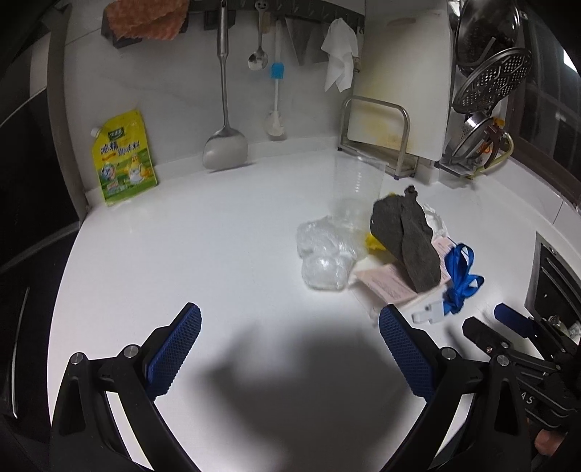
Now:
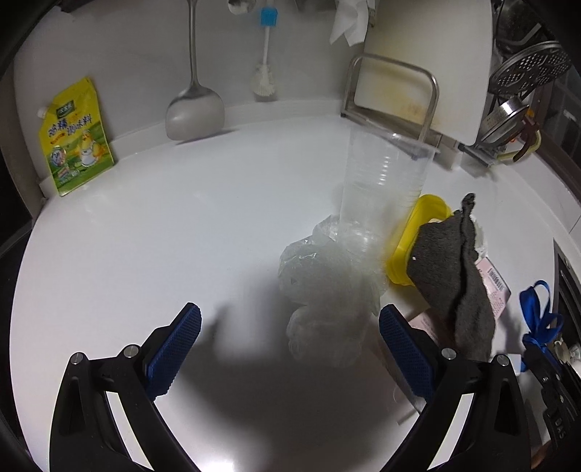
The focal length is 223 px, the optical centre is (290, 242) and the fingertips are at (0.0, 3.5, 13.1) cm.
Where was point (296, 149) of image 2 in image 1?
[303, 177]
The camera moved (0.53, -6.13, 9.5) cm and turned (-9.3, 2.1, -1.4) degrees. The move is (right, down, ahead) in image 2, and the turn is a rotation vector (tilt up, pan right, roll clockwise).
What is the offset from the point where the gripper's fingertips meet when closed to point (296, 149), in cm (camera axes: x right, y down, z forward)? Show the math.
Same point in image 1: (303, 177)
Lens distortion: too large to triangulate
Estimated depth ≈ 30.8 cm
Right of the camera ≈ 0.9 cm
Down from the camera ≈ -13.8 cm
From the fingertips = (right, down, depth) − fingertips = (0.9, -13.8, 30.8) − (0.0, 3.5, 13.1) = (0.9, -17.3, 17.7) cm
Between the fingers? no
